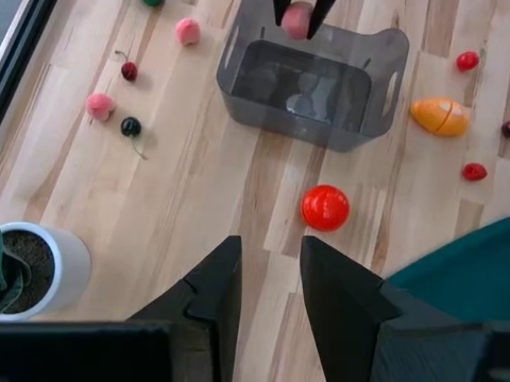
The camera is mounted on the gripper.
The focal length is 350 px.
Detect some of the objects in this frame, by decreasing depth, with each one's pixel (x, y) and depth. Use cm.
1. gray plastic bin: [338, 89], 46.1 cm
2. red tomato: [466, 61], 45.7 cm
3. dark cherry: [129, 69], 43.6 cm
4. orange toy fruit: [440, 117], 42.9 cm
5. dark cherry: [131, 127], 42.3 cm
6. orange toy fruit: [325, 207], 39.1 cm

